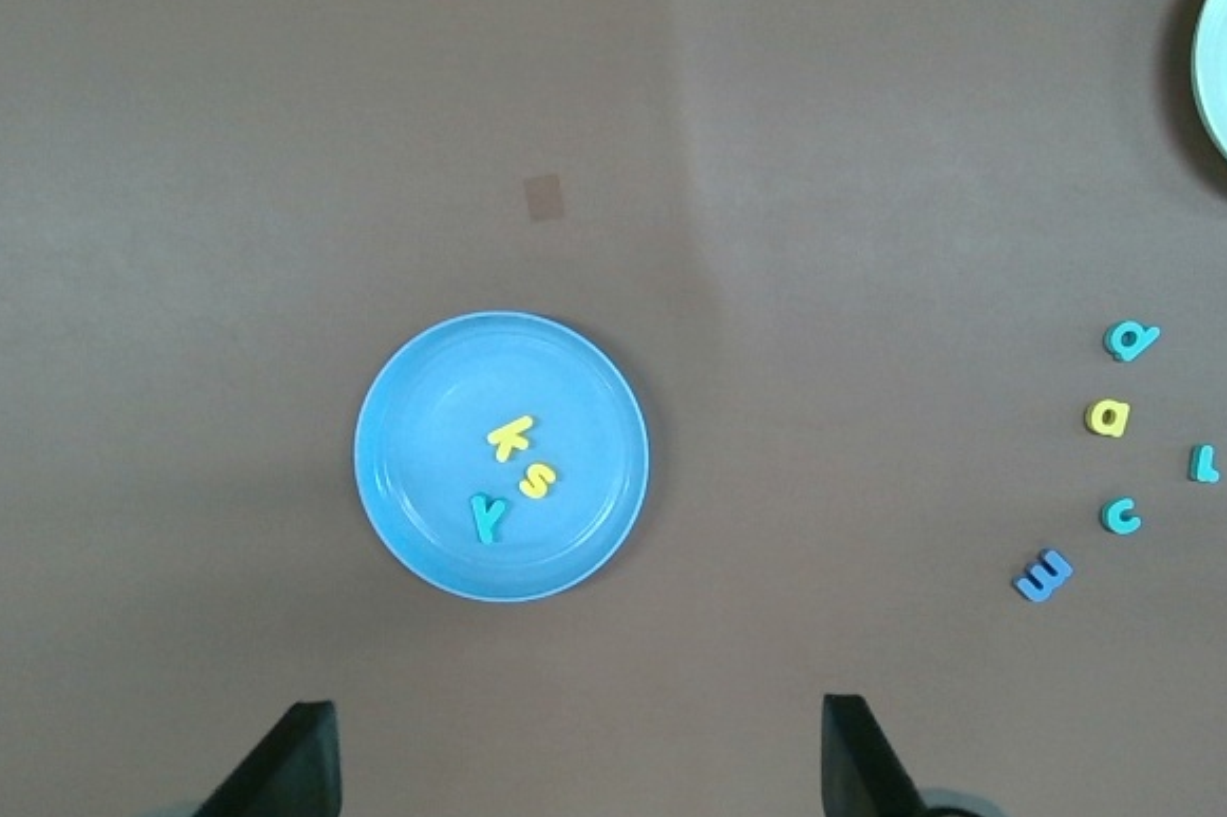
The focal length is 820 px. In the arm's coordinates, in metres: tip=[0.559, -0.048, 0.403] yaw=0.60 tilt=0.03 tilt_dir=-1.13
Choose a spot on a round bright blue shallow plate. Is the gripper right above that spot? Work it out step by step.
Round bright blue shallow plate: pixel (482, 372)
Spot straight below the gripper: (624, 427)
Offset right in the picture ≈ -0.097 m
Offset up in the picture ≈ 0.039 m
Picture right, in the arm's axes = (cos(yaw), sin(yaw)) = (cos(0.60), sin(0.60)) = (0.825, 0.565)
Picture up, in the arm's axes = (-sin(yaw), cos(yaw)) = (-0.565, 0.825)
Move = offset right × picture right + offset up × picture up = -0.097 × (0.825, 0.565) + 0.039 × (-0.565, 0.825) = (-0.102, -0.023) m
Target = tip + move = (0.559, -0.048) + (-0.102, -0.023) = (0.457, -0.071) m
Length of the move = √((-0.102)² + (-0.023)²) = 0.105 m
Lined up (within 0.02 m)? 0.105 ≥ 0.02, so no
